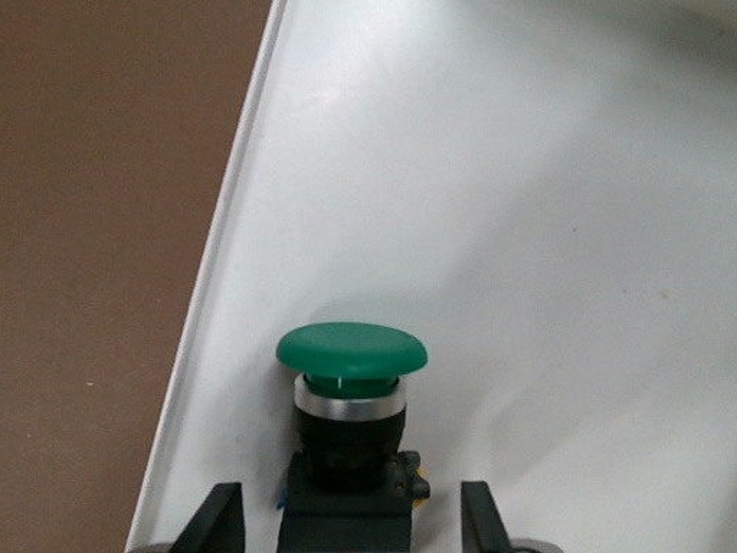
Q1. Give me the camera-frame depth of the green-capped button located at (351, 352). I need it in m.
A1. Roughly 0.132 m

